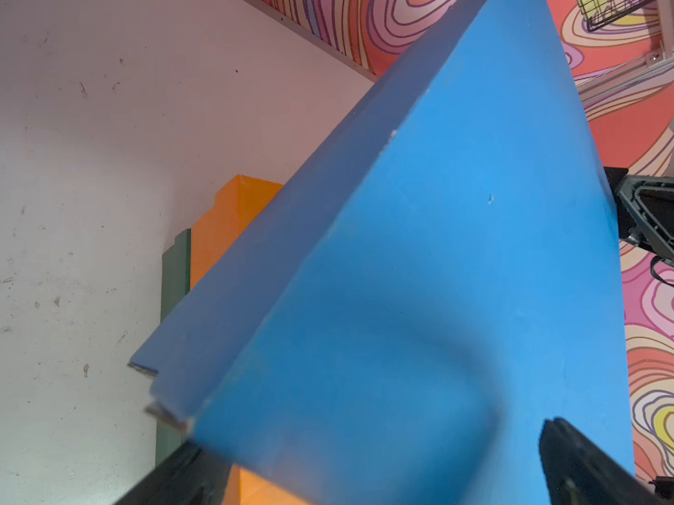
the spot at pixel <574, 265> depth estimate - 15.8 cm
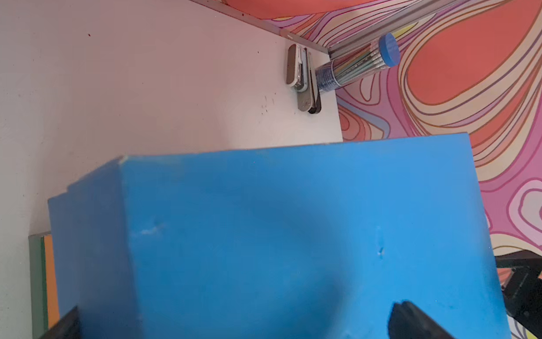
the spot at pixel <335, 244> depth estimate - 11.0 cm
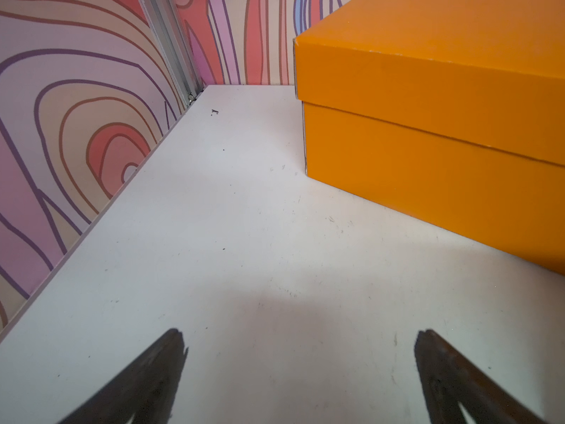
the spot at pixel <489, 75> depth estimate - 11.5 cm
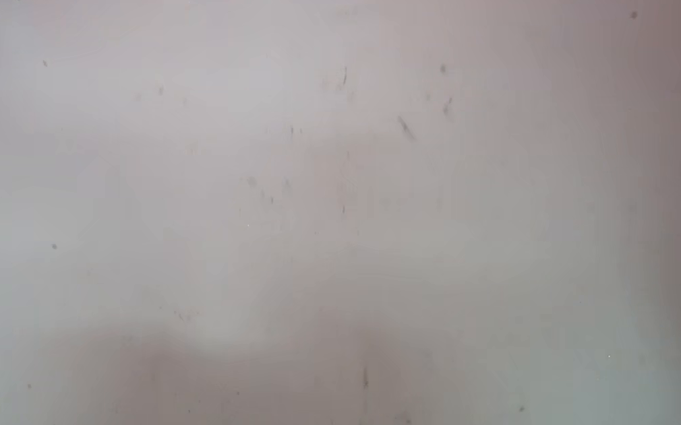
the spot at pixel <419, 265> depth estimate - 20.8 cm
